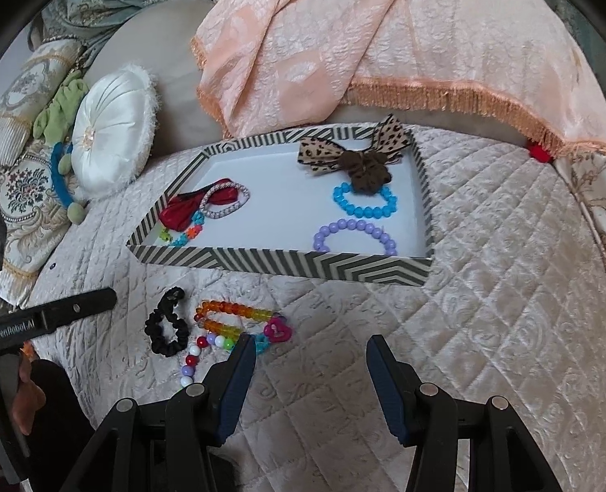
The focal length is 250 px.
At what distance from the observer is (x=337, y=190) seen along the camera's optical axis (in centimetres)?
27.1

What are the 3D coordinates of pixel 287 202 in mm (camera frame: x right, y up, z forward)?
(-18, 50, 285)

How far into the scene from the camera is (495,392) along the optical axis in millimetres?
110

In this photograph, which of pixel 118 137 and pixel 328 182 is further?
pixel 118 137

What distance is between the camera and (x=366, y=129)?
1.027 feet

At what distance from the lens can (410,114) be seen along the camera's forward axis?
38.0 cm

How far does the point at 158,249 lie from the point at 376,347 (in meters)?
0.236

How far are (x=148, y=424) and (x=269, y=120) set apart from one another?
19.45 inches

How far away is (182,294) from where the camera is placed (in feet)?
0.715

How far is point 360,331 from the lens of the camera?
16.9 centimetres

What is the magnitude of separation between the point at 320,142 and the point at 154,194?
1.104 ft

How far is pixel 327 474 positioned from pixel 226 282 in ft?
0.600

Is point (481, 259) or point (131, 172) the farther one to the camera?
point (131, 172)

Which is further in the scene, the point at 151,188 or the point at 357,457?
the point at 151,188

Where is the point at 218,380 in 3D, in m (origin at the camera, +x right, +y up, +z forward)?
(-0.031, -0.047, 0.078)

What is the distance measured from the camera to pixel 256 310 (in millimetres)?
195

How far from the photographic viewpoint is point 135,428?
49 mm

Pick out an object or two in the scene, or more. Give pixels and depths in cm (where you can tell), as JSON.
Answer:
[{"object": "peach fringed throw", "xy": [386, 49]}, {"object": "black scrunchie", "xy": [166, 328], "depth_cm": 20.5}, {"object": "striped tray", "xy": [280, 262], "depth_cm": 20.1}, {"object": "leopard bow", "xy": [345, 151], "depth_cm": 29.1}, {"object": "red bow", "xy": [182, 210], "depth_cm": 30.3}, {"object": "blue bead bracelet", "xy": [363, 210]}]
